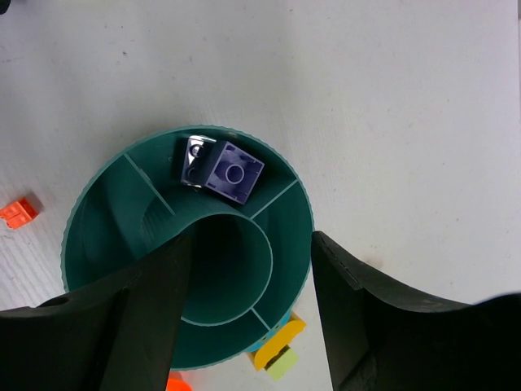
- Would the dish at column 110, row 221 get closer to the centre if the camera's view shifted right?
Options: no | yes
- no
- Where would you grab the dish at column 110, row 221, its right or left side, to pull it in toward the middle of the image?
Options: left | right
- right
